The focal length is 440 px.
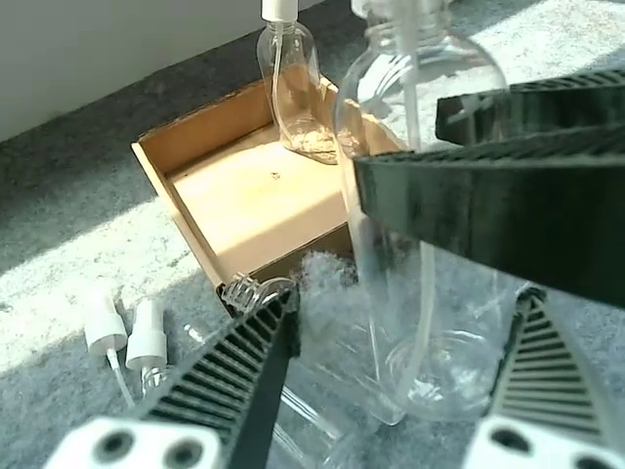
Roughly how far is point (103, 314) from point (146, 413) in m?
0.216

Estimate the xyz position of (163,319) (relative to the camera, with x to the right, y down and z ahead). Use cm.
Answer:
(-9.3, 5.3, 27.6)

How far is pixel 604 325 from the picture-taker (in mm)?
254

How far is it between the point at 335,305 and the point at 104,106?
373 mm

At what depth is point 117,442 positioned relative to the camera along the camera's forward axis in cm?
7.6

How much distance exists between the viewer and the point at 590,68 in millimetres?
380

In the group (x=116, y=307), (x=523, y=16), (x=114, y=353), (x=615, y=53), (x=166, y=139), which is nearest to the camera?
(x=114, y=353)

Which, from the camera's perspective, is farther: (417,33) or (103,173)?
(103,173)

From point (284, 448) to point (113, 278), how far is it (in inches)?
6.38

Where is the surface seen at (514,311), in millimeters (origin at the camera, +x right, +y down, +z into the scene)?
(53, 20, 115)

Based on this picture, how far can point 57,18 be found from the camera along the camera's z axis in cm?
35.8

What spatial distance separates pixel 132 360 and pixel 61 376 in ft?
0.179

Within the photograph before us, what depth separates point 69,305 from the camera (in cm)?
29.3

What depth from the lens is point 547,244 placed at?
65 mm

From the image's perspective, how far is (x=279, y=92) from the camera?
0.319 m

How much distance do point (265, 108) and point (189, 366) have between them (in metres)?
0.290

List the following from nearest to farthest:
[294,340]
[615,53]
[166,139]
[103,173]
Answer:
[294,340] → [166,139] → [103,173] → [615,53]

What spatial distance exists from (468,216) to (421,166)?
1.4cm

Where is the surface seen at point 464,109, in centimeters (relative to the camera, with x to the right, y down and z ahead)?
(3.8, -3.1, 11.0)

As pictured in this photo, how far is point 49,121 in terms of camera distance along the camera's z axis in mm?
406

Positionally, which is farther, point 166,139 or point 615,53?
point 615,53

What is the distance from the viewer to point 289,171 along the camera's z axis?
1.122 feet

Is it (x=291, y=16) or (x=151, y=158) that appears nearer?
(x=291, y=16)
